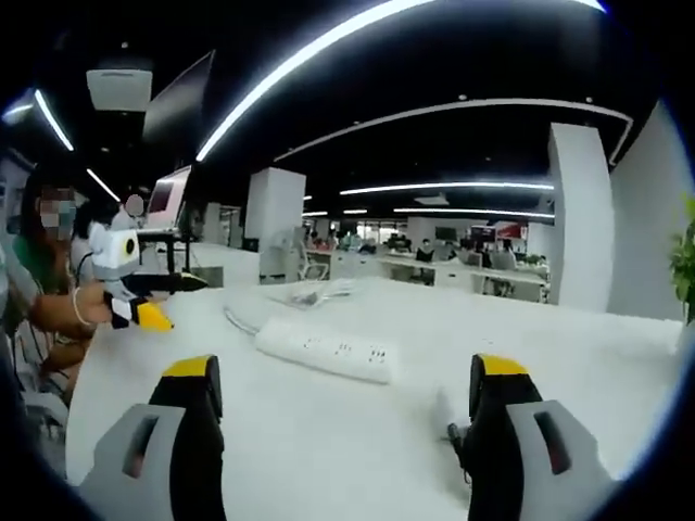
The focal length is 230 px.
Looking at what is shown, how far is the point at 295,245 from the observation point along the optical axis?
12.379ft

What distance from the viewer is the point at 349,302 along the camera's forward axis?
64.0 centimetres

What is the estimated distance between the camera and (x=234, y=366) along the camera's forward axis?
25.5cm

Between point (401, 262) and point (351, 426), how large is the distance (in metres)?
2.646

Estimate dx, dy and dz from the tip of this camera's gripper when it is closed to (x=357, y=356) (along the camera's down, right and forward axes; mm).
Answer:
(68, 3, 139)

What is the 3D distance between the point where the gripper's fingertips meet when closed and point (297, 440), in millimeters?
119

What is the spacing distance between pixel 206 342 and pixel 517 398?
39.1 centimetres

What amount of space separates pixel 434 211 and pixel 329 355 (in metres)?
5.467

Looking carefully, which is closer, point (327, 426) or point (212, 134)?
point (327, 426)

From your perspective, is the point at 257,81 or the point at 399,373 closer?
the point at 399,373

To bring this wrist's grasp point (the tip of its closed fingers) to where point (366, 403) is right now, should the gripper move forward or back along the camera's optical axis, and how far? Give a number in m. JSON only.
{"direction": "forward", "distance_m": 0.083}

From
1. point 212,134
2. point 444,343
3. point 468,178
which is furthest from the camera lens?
point 468,178

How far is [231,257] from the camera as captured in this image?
1.973m

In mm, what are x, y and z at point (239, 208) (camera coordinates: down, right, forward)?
(-1183, -2594, 5052)

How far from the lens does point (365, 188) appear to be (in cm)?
517.3

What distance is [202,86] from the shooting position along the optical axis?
6.108 feet

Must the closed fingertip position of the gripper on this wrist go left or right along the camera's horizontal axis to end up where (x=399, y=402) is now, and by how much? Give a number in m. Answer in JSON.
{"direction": "right", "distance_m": 0.047}

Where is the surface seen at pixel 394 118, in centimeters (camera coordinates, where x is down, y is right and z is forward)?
(-190.6, 66.1, 268.4)

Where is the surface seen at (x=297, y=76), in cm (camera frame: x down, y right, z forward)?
(-217.7, -59.4, 206.9)

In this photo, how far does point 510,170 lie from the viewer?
10.624 ft

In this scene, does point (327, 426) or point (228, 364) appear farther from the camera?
point (228, 364)

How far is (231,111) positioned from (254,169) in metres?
2.649

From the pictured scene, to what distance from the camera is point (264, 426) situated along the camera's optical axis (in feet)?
0.526

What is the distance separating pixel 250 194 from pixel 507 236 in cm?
596.3

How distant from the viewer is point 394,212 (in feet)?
17.670

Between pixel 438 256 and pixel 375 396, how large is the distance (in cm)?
357.3

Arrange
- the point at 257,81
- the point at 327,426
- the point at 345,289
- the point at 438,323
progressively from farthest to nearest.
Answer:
the point at 257,81, the point at 345,289, the point at 438,323, the point at 327,426
